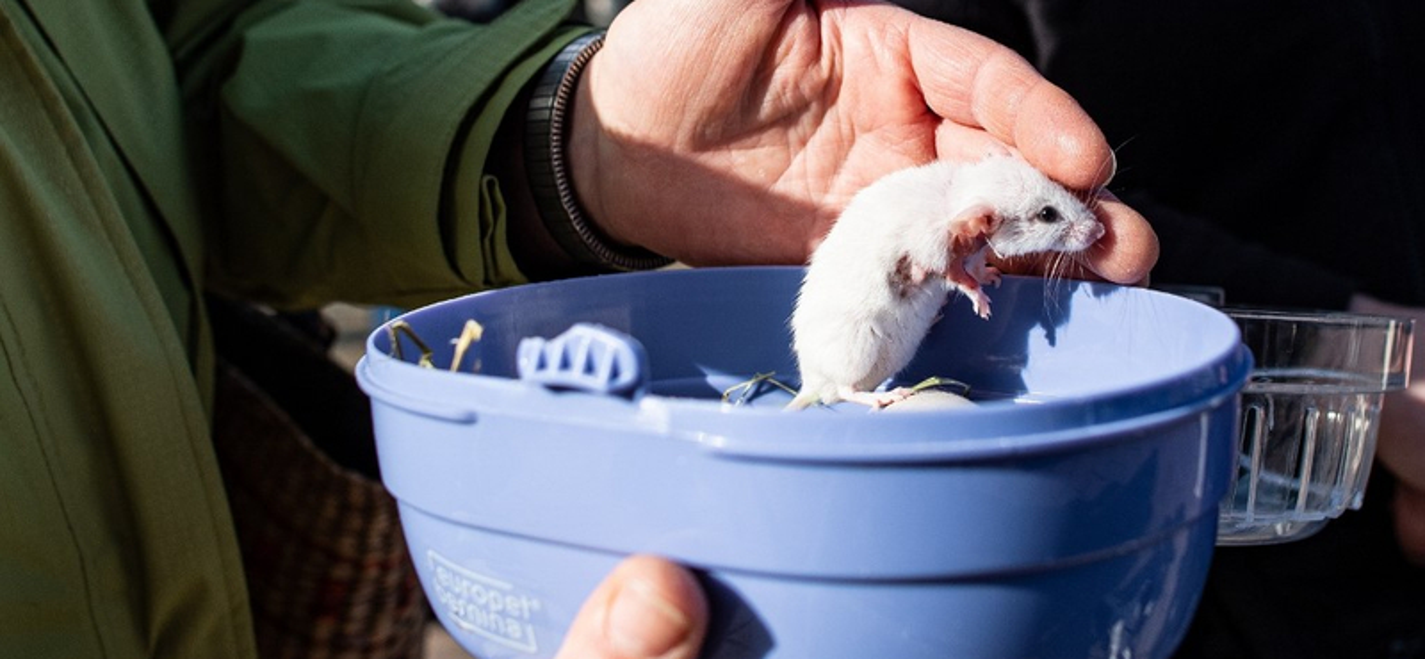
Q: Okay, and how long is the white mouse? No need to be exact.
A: It's 9 cm long.
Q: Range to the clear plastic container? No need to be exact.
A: It's roughly 48 cm from the lens.
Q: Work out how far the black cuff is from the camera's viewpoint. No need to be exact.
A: It's 52 cm away.
